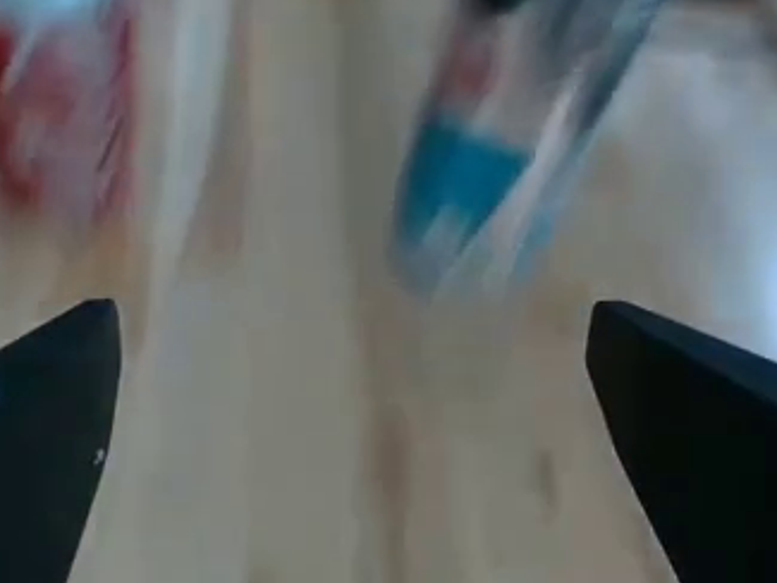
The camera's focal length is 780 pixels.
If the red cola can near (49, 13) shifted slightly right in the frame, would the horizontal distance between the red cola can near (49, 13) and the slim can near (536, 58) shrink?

yes

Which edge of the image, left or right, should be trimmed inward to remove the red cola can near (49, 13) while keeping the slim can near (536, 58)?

left

